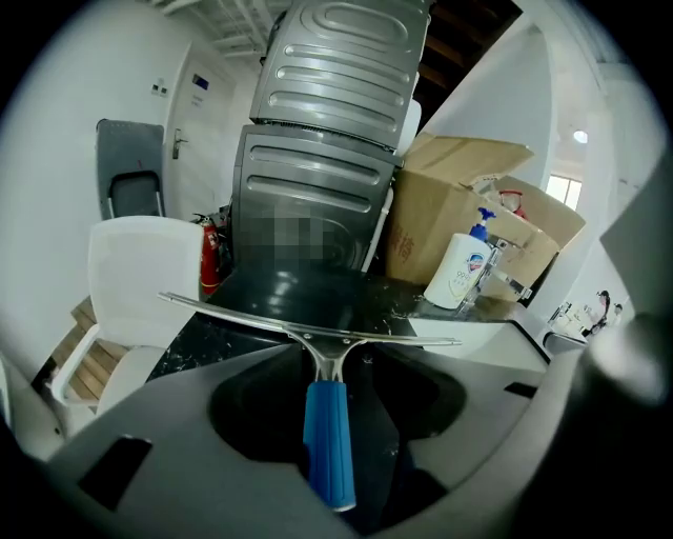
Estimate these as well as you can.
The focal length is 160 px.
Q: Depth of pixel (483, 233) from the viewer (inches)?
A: approximately 8.9 in
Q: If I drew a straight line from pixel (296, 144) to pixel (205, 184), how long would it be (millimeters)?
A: approximately 2335 mm
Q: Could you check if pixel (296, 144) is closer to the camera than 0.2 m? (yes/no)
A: no
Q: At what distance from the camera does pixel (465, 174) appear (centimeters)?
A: approximately 29.2 cm
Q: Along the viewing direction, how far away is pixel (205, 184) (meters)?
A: approximately 1.726 m
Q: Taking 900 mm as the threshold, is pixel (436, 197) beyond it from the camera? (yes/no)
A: no
